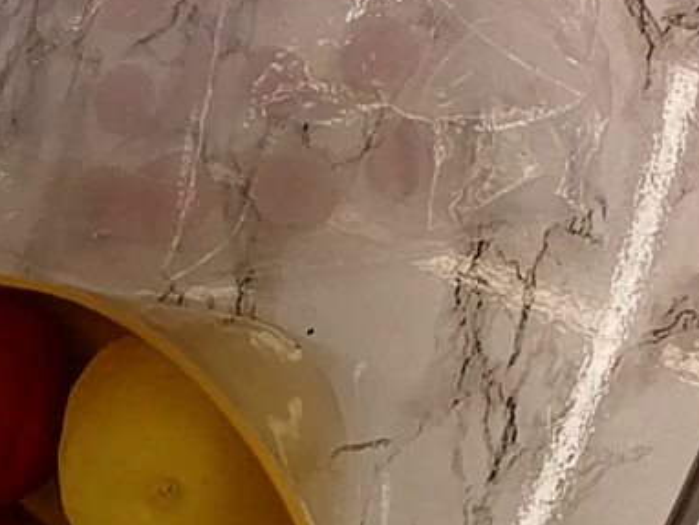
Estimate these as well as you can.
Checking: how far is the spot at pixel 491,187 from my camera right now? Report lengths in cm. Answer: That's 20.3 cm.
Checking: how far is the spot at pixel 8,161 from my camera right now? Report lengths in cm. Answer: That's 22.1 cm.
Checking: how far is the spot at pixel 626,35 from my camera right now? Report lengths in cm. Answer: That's 20.1 cm.
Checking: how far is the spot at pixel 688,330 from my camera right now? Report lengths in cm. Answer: That's 19.5 cm.
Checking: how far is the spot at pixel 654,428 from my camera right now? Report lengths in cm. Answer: That's 19.4 cm.
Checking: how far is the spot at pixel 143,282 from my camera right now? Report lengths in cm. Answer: That's 21.3 cm.
